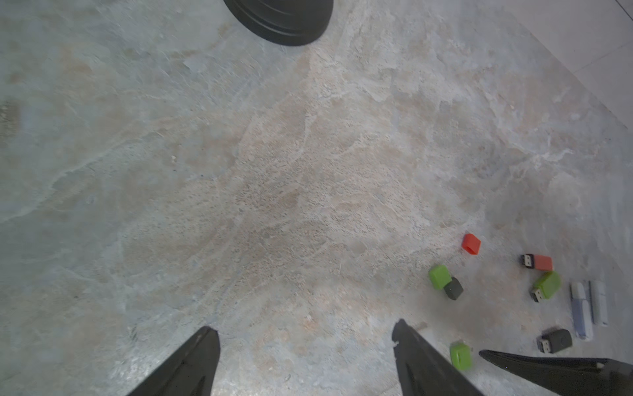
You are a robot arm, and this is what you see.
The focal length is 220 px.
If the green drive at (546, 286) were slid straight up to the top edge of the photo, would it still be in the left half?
no
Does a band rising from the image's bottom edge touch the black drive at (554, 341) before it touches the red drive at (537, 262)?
yes
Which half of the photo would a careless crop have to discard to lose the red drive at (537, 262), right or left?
right
